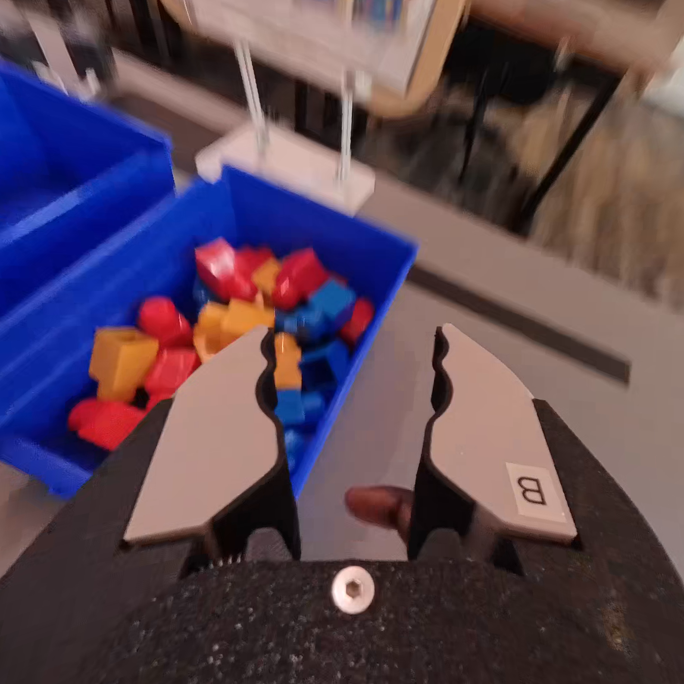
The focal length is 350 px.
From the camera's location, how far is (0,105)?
394 millimetres

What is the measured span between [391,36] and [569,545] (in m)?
0.426

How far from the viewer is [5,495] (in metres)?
0.262

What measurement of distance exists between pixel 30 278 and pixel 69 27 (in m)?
0.497

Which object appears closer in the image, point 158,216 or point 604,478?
point 604,478

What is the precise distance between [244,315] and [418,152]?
2108mm

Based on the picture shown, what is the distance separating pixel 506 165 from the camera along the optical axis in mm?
2109

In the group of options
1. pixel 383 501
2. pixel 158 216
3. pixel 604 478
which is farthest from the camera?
pixel 158 216

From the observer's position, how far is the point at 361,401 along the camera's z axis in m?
0.343

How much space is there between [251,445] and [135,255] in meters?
0.274

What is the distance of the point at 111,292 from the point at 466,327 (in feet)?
1.183

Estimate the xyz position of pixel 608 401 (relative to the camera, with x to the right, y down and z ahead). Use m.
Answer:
(0.311, 0.070, 0.387)

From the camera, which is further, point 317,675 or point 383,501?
point 383,501

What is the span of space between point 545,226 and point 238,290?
78.52 inches

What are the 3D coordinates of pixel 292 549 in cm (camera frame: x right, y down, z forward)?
(-3.5, 15.0, 24.8)

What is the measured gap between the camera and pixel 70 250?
313 mm

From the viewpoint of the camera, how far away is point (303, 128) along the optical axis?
5.231 feet

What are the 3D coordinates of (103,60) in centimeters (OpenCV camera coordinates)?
(-36.1, -42.7, 55.9)

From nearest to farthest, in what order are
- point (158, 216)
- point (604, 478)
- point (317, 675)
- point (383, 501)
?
point (317, 675)
point (604, 478)
point (383, 501)
point (158, 216)

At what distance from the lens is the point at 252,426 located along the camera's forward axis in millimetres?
82

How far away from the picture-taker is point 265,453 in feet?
0.247

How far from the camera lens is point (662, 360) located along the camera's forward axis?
1.430 ft
